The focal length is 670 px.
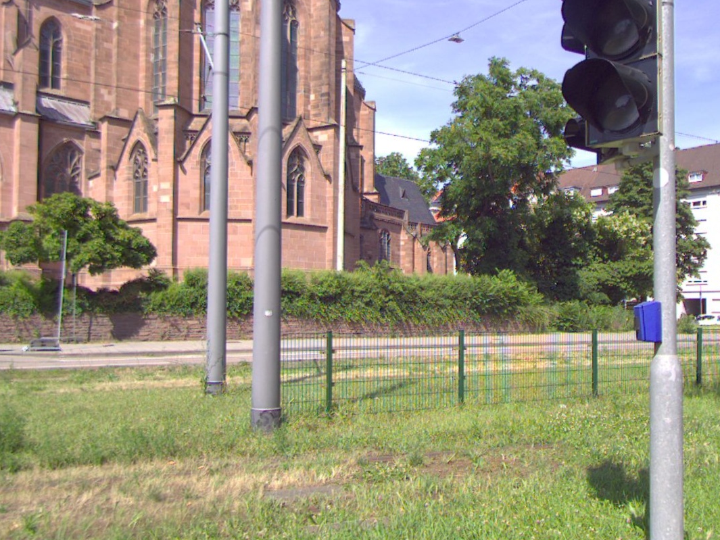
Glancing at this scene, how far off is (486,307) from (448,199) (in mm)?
10880

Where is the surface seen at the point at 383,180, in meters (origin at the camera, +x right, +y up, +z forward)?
(2.56, 9.06, 69.97)

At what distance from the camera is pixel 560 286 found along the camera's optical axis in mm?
47720

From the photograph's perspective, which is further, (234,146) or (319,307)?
(234,146)

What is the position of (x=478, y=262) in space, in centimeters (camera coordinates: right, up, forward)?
(803, 48, 4422)

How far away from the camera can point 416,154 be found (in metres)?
42.5

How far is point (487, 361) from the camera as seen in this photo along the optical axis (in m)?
18.0

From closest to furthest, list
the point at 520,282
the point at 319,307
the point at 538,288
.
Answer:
the point at 319,307
the point at 520,282
the point at 538,288

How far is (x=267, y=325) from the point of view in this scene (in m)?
7.91

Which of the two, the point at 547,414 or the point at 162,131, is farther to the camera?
the point at 162,131

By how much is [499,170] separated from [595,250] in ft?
41.9

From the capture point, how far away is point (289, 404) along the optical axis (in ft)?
34.2

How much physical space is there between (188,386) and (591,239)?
40988mm

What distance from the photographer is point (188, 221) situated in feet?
118

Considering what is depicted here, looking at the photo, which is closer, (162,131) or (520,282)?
(162,131)

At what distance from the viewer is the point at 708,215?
7394 centimetres

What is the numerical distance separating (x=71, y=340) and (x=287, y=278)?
9316 millimetres

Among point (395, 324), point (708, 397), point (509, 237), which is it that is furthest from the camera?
point (509, 237)

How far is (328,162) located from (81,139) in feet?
49.5

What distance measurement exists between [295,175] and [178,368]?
23.9 metres

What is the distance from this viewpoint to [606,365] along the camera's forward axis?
52.7 ft

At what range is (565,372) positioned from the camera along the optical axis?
1388 centimetres

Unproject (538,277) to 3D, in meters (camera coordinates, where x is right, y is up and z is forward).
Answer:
(13.04, -0.53, 47.76)
